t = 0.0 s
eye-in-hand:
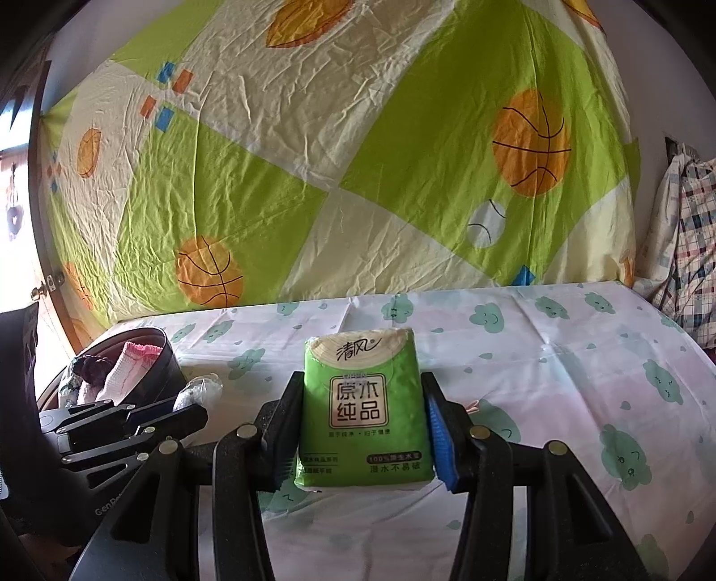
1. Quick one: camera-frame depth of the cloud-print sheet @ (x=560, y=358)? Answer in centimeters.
22.1 cm
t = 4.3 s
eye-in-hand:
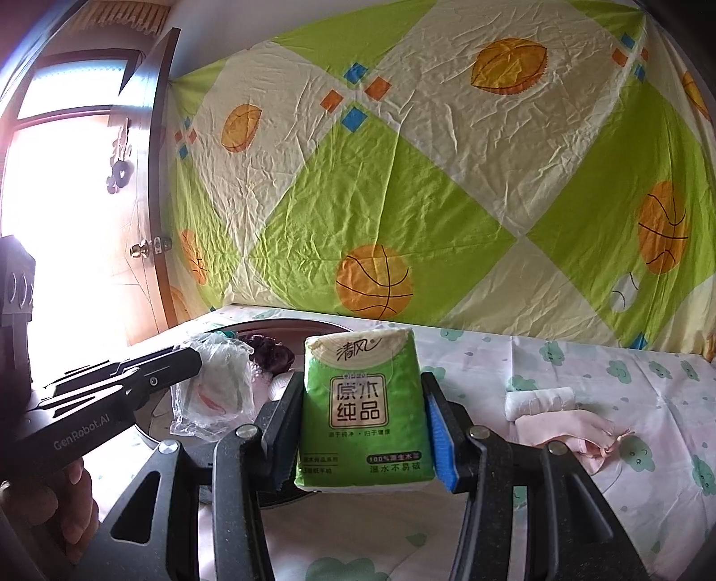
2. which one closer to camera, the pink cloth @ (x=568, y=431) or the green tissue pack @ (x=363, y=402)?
the green tissue pack
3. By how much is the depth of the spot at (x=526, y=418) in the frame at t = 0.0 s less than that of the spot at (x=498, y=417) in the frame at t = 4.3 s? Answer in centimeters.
7.1 cm
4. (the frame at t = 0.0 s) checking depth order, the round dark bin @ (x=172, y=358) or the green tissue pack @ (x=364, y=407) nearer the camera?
the green tissue pack
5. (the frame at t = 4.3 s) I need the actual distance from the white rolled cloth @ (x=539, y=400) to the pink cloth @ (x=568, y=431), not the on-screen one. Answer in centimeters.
5.5 cm
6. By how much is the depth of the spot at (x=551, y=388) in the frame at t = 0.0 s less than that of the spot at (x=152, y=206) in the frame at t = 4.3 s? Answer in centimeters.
47.5 cm
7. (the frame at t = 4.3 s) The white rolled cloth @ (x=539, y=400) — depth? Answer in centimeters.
22.3 cm
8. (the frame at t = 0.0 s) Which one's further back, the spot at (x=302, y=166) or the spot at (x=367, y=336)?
the spot at (x=302, y=166)
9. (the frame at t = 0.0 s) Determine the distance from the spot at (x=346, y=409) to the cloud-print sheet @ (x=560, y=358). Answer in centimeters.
24.1 cm
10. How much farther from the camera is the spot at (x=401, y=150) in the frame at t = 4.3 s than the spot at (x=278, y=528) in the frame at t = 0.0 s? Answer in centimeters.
25.4 cm
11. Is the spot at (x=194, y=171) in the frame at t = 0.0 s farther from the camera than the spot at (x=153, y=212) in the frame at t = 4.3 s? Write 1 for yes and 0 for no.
0
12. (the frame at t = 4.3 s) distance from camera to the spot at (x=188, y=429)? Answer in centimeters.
13.9 cm
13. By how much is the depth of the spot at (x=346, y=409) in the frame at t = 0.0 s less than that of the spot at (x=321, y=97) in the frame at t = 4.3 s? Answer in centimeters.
30.1 cm
